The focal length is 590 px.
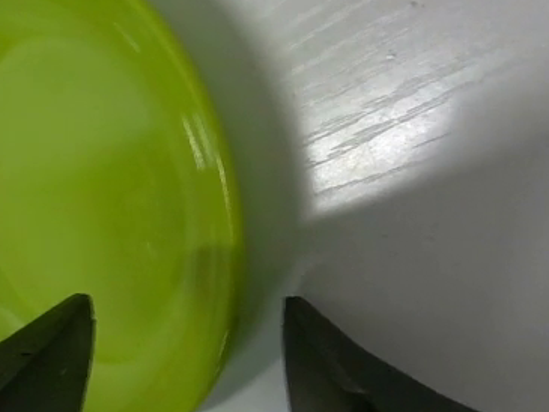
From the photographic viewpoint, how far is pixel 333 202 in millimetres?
137

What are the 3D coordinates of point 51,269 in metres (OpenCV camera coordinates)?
(-0.074, 0.021, 0.188)

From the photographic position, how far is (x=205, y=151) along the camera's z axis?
0.136 meters

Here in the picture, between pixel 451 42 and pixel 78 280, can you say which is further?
pixel 78 280

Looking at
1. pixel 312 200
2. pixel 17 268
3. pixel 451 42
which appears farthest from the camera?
pixel 17 268

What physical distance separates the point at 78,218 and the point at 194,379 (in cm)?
6.1

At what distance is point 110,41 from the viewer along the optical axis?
5.90 inches

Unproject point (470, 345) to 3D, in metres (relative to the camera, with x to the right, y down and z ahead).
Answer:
(0.041, 0.030, 0.129)

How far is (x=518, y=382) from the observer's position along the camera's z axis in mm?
125

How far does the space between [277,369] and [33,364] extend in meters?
0.074

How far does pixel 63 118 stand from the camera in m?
0.169

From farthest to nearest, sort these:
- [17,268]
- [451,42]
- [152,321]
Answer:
[17,268], [152,321], [451,42]

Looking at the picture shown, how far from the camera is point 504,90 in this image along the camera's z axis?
4.55 inches

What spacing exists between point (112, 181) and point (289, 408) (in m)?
0.078

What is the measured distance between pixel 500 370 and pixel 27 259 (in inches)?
5.84

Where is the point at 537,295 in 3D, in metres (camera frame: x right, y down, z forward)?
(0.051, 0.018, 0.120)

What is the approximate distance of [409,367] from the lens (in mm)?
137

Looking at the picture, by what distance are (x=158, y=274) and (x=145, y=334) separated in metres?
0.021

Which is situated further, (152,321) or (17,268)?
(17,268)

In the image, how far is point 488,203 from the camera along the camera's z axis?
0.121 metres

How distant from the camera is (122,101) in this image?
0.512 ft

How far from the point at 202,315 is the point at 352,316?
0.038 meters

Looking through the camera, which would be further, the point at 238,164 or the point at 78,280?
the point at 78,280
